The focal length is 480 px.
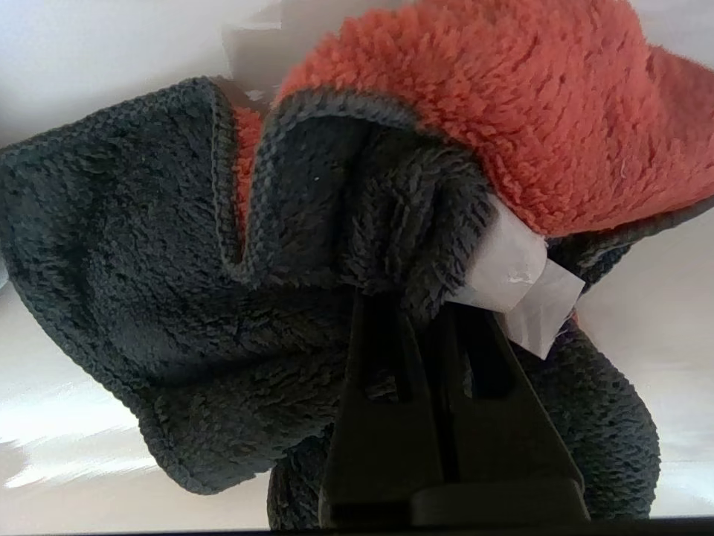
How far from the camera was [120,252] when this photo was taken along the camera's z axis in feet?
0.456

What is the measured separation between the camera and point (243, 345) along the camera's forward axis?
0.136 m

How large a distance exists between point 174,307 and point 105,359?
0.027 m

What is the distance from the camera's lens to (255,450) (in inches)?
5.39

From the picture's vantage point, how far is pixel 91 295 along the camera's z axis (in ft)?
0.469

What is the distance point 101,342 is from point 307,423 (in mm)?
67

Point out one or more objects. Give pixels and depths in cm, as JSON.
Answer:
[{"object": "charcoal-and-orange fleece towel", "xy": [214, 298], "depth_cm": 13.8}]

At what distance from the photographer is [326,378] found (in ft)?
0.414

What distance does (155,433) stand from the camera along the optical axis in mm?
144

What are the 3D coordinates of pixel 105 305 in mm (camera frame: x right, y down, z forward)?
(-74, 11, 143)

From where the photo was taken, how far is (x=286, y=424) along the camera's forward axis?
0.131 metres

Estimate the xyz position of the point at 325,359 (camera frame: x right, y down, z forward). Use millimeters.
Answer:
(-8, 24, 128)

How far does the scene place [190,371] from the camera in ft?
0.469
